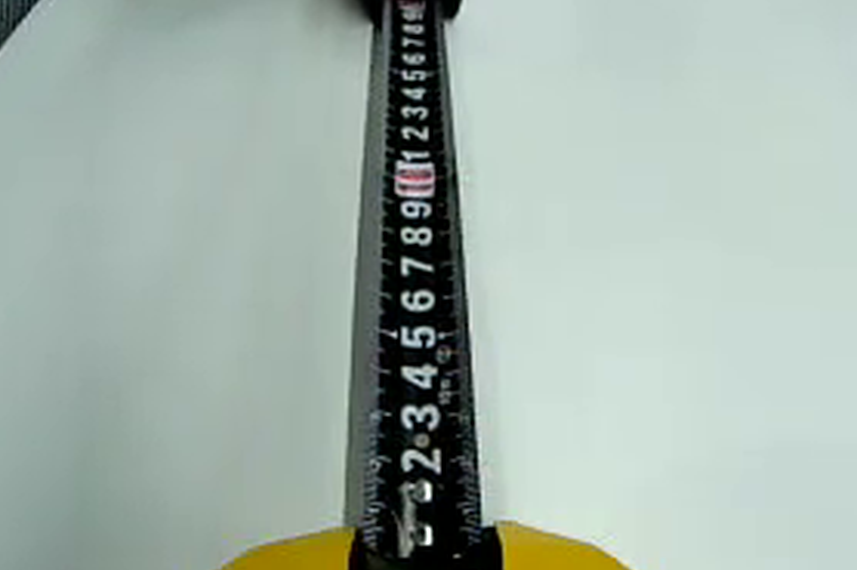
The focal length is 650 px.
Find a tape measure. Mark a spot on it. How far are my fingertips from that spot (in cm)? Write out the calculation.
Where the fingertips would meet: at (447, 506), depth ≈ 12.5 cm
Tape measure: at (414, 439), depth ≈ 13.0 cm
Forward = object depth - fingertip depth = 13.0 - 12.5 = 0.5 cm
Right of the fingertips ≈ -0.7 cm
Down from the fingertips ≈ -1.4 cm
Total distance = √(forward² + right² + down²) = √(0.5² + (-0.7)² + (-1.4)²) = 1.6 cm
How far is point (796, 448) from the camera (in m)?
0.140
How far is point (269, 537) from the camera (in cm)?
12.7
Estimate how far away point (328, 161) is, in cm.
20.4
